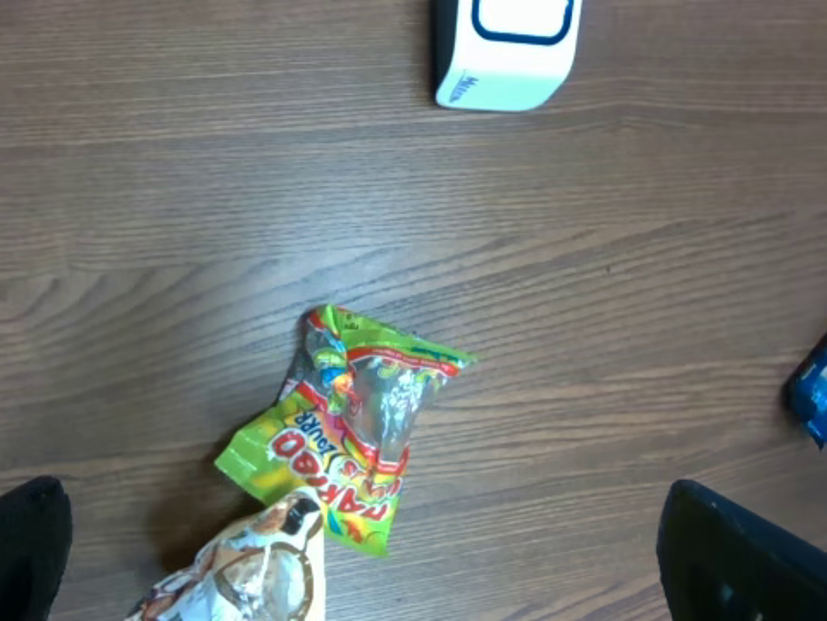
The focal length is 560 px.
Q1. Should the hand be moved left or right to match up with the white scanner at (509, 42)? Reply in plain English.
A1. Confirmed: right.

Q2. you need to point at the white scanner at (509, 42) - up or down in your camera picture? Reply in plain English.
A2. Up, as the camera sees it.

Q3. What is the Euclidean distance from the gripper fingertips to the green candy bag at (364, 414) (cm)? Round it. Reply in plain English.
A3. Close to 27 cm.

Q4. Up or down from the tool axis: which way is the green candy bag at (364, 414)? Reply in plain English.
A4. Go down.

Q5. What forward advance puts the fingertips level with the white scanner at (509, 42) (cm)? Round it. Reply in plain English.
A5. 35 cm forward.

